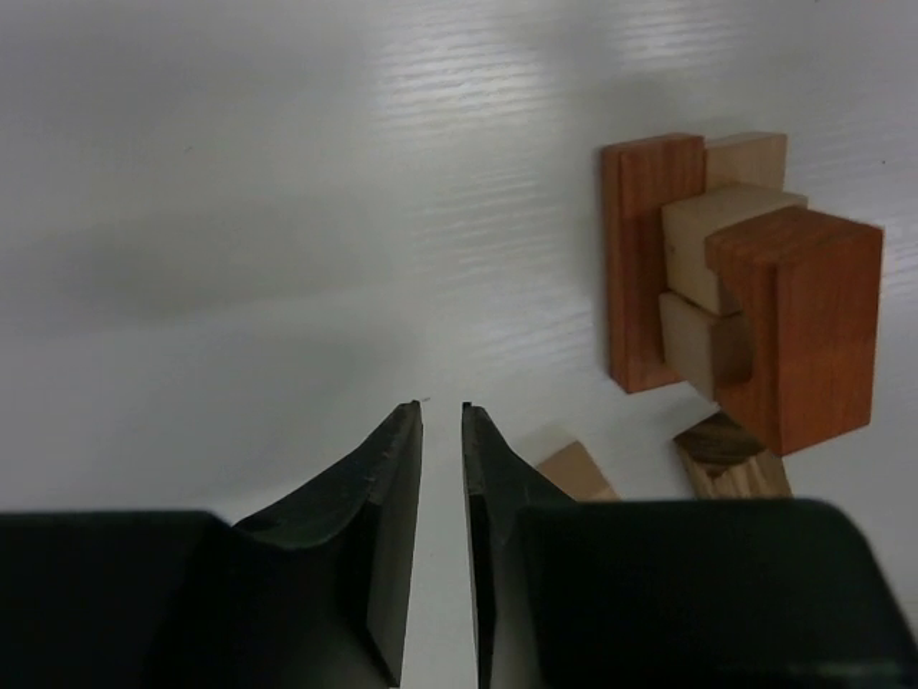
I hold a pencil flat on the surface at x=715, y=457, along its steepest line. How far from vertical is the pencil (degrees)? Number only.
1
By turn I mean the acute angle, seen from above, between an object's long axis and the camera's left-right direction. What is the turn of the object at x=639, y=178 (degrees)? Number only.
82
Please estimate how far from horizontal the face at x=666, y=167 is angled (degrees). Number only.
1
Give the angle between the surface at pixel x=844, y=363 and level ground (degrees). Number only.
1
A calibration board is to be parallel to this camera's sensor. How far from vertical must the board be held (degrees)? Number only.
63
